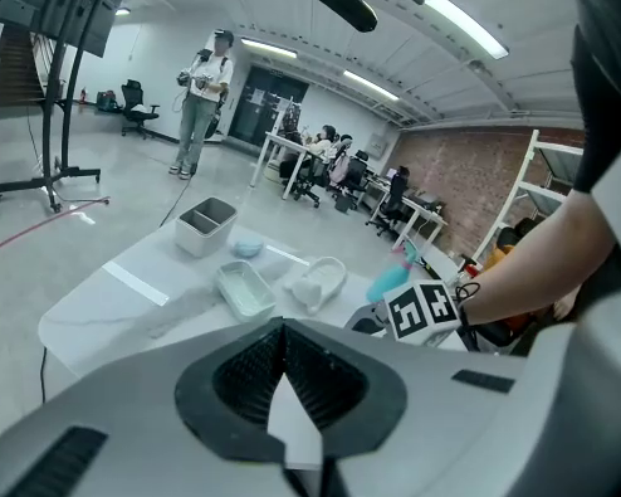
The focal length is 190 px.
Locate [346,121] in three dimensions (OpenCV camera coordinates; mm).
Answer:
(1020, -3217, 4269)

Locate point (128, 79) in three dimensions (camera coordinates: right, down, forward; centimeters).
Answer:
(-318.4, -301.2, 164.7)

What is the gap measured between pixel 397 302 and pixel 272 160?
3419mm

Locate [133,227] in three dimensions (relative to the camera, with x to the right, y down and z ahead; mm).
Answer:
(-1020, -99, 819)

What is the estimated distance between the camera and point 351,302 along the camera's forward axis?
1.649 feet

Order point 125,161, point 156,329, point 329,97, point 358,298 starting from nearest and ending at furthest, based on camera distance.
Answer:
point 156,329
point 358,298
point 125,161
point 329,97

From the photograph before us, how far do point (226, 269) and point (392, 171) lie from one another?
4.758 metres

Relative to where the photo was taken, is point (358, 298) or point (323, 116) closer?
point (358, 298)

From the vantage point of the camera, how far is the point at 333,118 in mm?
4214

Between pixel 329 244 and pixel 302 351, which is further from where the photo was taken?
pixel 329 244

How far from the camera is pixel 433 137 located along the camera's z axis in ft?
11.313

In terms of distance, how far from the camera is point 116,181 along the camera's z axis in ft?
3.312

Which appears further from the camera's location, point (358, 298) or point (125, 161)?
point (125, 161)

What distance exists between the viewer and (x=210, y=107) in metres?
1.422

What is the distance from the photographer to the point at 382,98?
11.858ft

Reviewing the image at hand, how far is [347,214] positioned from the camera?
349.2 centimetres

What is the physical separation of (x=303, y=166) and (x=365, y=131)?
2.995 metres

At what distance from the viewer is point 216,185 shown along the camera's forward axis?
1.900 m

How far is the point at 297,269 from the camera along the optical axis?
1.682 ft

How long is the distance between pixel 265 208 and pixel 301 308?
1.741 m

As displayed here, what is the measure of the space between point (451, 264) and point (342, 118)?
13.455 feet

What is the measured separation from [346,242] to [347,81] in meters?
3.916

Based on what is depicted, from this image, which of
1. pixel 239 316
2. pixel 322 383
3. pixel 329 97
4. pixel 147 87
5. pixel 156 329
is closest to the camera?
pixel 322 383
